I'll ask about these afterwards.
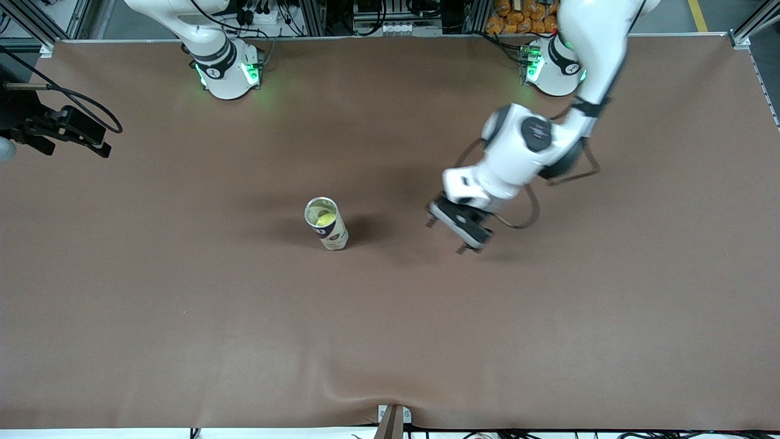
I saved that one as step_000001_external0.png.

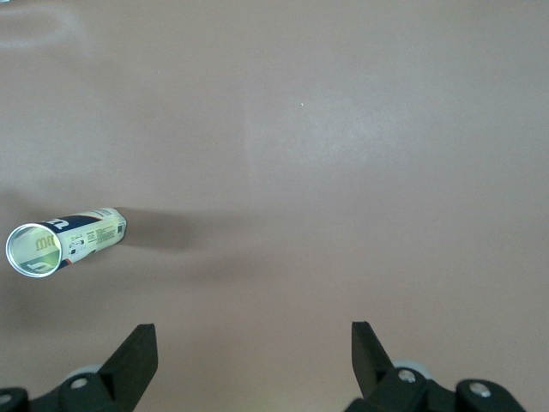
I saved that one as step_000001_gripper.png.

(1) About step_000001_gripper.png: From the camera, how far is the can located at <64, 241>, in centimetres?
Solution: 45.6
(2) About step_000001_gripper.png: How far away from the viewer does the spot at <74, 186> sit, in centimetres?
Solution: 63.6
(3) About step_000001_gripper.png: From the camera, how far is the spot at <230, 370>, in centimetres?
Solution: 68.4
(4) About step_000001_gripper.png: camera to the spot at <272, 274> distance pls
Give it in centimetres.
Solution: 65.6
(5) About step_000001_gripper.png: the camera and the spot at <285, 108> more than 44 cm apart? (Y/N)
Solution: Y
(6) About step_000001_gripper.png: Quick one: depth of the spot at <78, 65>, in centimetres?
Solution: 60.6
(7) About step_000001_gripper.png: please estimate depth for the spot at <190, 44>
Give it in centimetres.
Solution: 60.2
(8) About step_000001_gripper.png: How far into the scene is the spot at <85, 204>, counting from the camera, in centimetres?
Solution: 64.1
